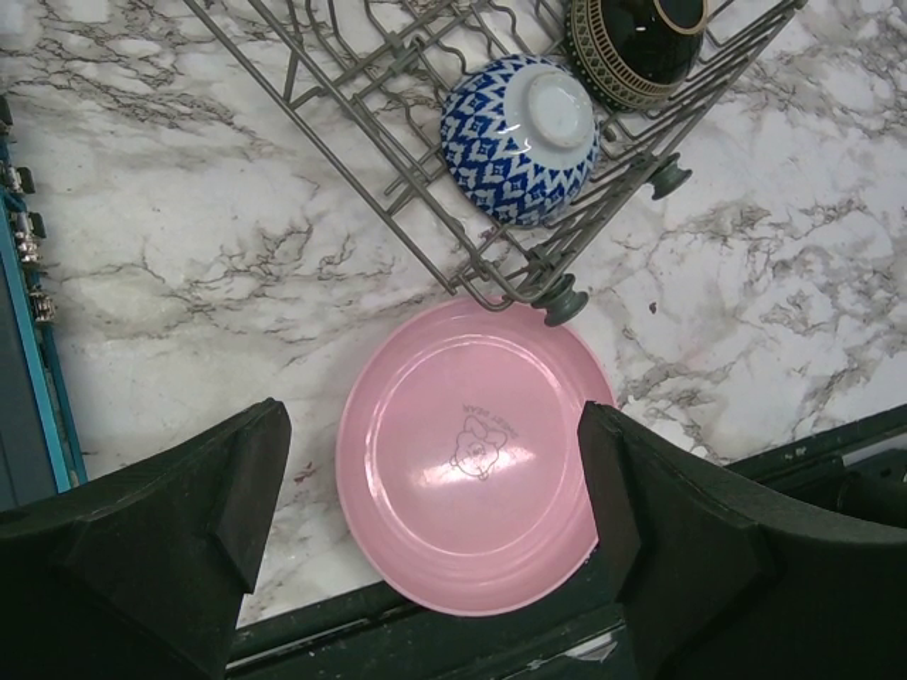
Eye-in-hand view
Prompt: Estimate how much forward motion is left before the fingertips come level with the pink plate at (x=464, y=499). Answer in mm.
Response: The fingertips would draw level with the pink plate at (x=464, y=499) after a forward move of 78 mm.

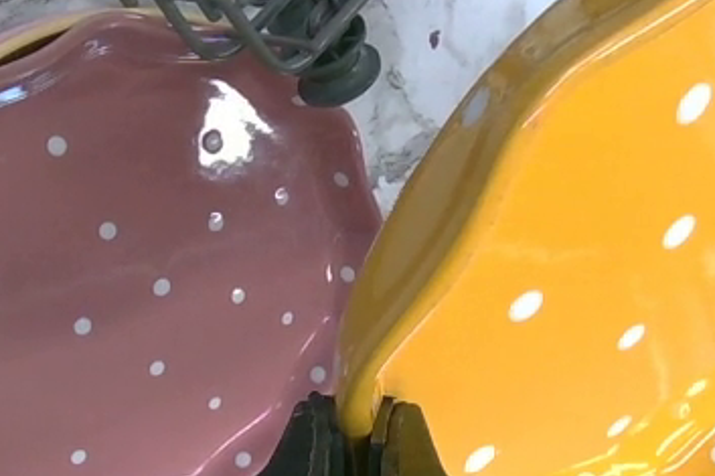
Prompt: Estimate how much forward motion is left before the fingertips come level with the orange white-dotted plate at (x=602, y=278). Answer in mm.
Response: The fingertips would draw level with the orange white-dotted plate at (x=602, y=278) after a forward move of 39 mm.

